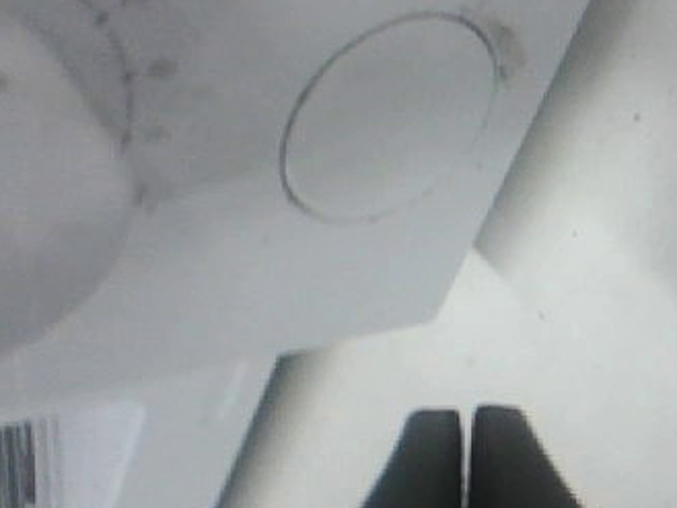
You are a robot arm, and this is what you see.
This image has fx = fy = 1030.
(1) camera to the spot at 373,424 distance pls
Solution: around 22.5 centimetres
(2) Which is at a greater distance from the camera, the spot at 17,288 or the spot at 435,192?
Solution: the spot at 435,192
(3) What's the distance between the spot at 661,358 and the spot at 373,424?
Solution: around 7.9 centimetres
(4) What's the spatial distance between the spot at 17,288 and the spot at 550,323?
Solution: around 10.2 centimetres
(5) What's the as-the-crow-flies distance from the spot at 435,192 to the spot at 15,87?
Solution: around 7.9 centimetres
(6) Which sits in front relative to the camera, the spot at 550,323 or the spot at 15,87?
Solution: the spot at 15,87
